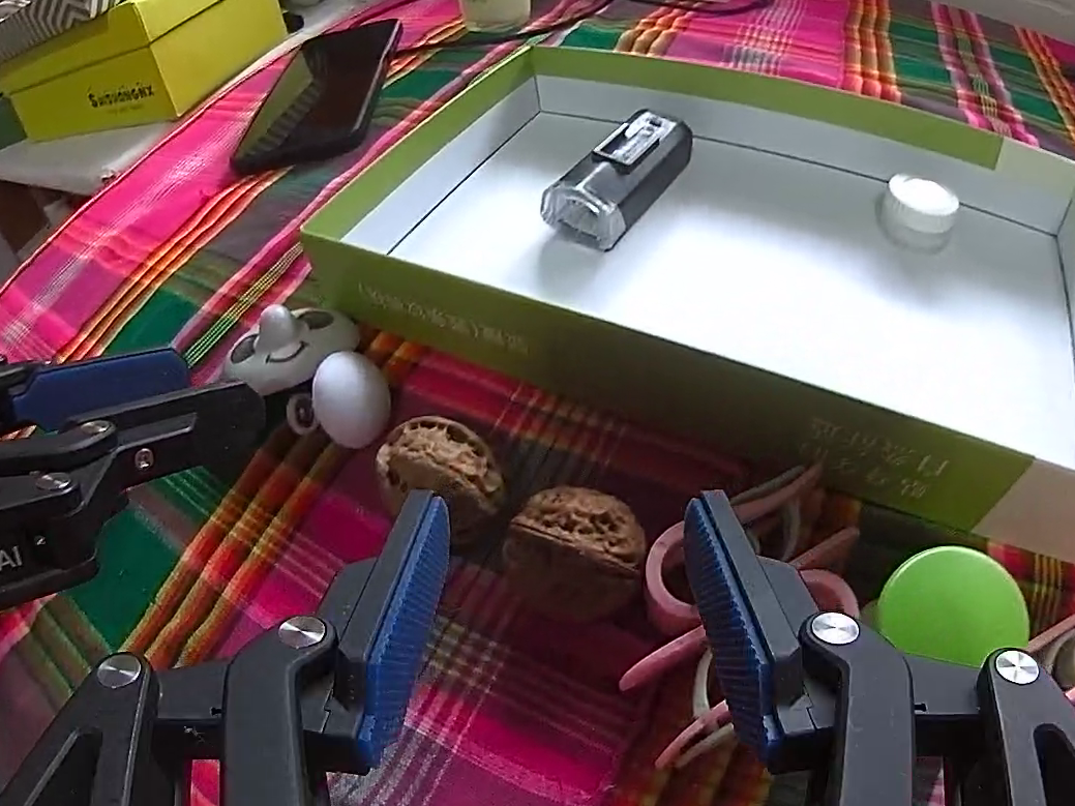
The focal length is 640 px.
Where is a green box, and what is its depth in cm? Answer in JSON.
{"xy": [142, 62], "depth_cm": 33.9}
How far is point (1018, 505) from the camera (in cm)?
11.3
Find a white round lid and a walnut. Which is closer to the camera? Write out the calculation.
White round lid: pixel (924, 207), depth ≈ 18.4 cm
Walnut: pixel (573, 548), depth ≈ 12.1 cm
Depths: 12.1 < 18.4
Closer: walnut
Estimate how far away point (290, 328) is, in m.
0.170
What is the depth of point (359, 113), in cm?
29.3
